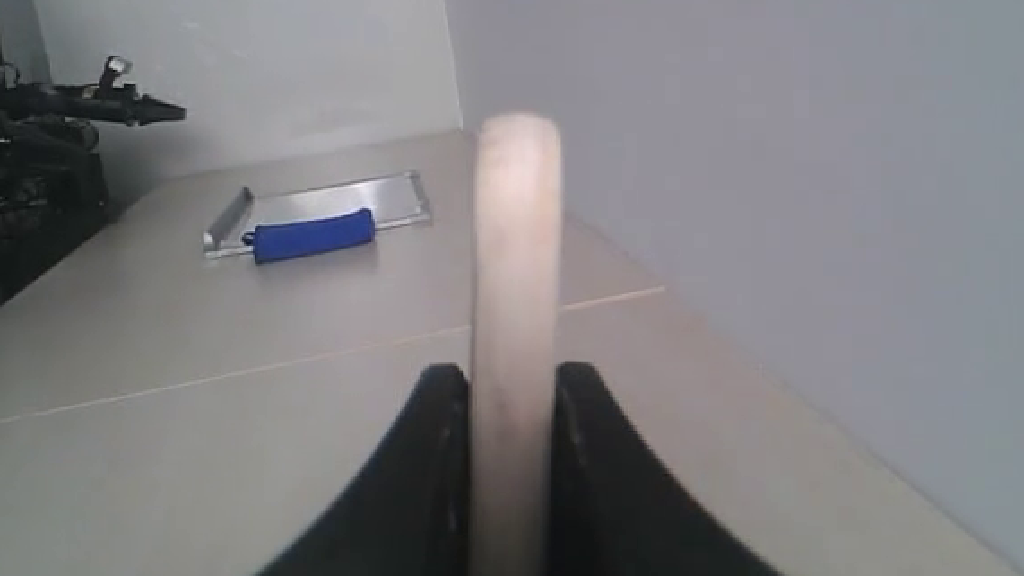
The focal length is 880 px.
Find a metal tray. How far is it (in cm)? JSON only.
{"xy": [397, 201], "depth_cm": 135.1}
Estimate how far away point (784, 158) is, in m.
0.53
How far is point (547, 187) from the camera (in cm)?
9.9
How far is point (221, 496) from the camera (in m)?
0.54
